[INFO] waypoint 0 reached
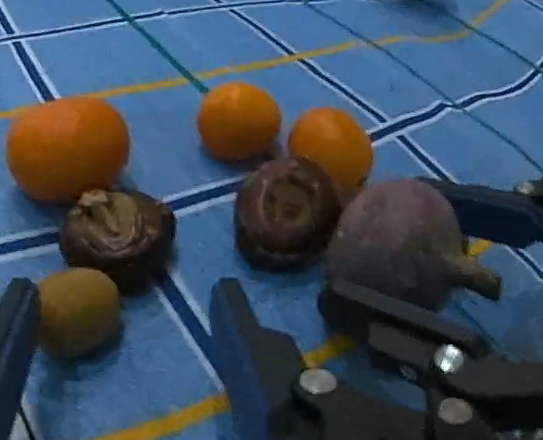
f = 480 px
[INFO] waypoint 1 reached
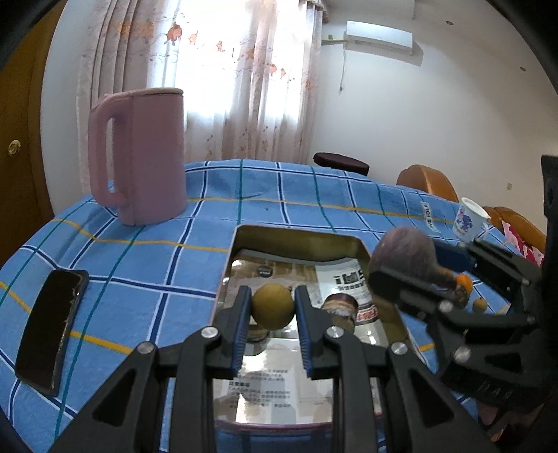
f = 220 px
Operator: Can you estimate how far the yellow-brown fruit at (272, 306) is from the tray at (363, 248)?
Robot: Approximately 0.162 m.
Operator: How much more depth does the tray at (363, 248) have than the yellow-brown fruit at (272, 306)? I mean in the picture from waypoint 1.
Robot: Approximately 0.123 m.
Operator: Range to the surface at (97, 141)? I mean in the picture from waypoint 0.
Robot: Approximately 0.158 m.
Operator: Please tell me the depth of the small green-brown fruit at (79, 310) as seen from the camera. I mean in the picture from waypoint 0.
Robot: Approximately 0.125 m.
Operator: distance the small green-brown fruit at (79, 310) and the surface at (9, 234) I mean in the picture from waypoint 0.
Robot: Approximately 0.053 m.
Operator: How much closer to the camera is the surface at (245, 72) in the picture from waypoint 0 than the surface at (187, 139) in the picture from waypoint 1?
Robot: 0.762 m.
